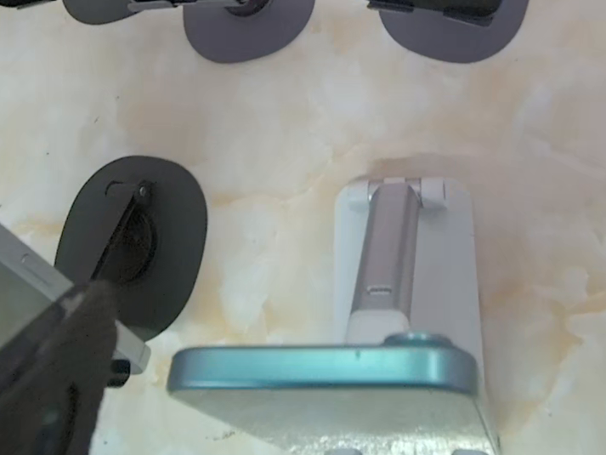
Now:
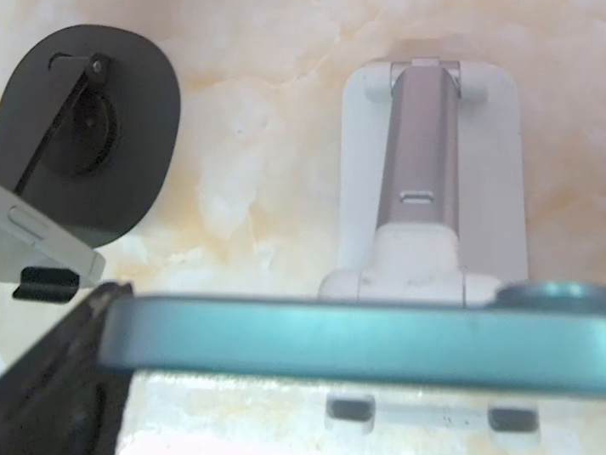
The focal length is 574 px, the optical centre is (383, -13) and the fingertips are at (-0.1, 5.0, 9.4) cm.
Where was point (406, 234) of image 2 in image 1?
[370, 319]
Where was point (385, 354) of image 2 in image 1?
[311, 372]
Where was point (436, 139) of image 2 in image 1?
[398, 242]
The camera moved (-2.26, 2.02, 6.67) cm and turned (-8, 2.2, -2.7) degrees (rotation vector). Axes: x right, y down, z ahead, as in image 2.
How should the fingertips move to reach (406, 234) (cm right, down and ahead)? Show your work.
Match in image 1: (370, 319)
Lens distortion: small
With the camera's turn undone = (370, 319) rotated by (8, -2.2, 2.7) degrees = (337, 219)
Parallax in x = 337 - 406 = -69 px
Pixels from centre = 337 - 383 = -46 px
Depth = (focal length * move right - pixels from centre * move ahead) / parallax = (574 * (-2.26) - (-46) * 6.67) / (-69) = (-1297.24 - (-306.82)) / (-69) = -990.42 / (-69) = 14.4 cm
Right of the camera ≈ 0.6 cm
Down from the camera ≈ 5.8 cm
From the fingertips = (right, down, depth) - fingertips = (0.6, 5.8, 14.4) - (-0.1, 5.0, 9.4) = (0.7, 0.8, 5.0) cm
Is that point where the fingertips would close? no
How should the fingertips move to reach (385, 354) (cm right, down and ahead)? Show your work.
Match in image 1: (311, 372)
Lens distortion: small
With the camera's turn undone = (311, 372) rotated by (8, -2.2, 2.7) degrees = (280, 263)
Parallax in x = 280 - 385 = -105 px
Pixels from centre = 280 - 383 = -103 px
Depth = (focal length * move right - pixels from centre * move ahead) / parallax = (574 * (-2.26) - (-103) * 6.67) / (-105) = (-1297.24 - (-687.01)) / (-105) = -610.23 / (-105) = 5.8 cm
Right of the camera ≈ 0.0 cm
Down from the camera ≈ 3.5 cm
From the fingertips = (right, down, depth) - fingertips = (0.0, 3.5, 5.8) - (-0.1, 5.0, 9.4) = (0.1, -1.5, -3.6) cm
Is that point where the fingertips would close? no
